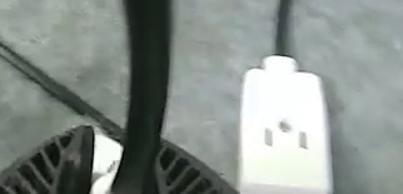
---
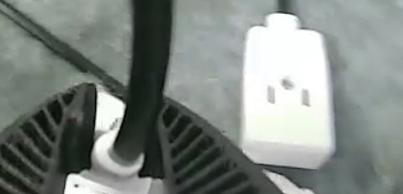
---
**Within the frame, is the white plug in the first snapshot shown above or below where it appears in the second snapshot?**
below

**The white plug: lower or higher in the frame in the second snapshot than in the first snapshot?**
higher

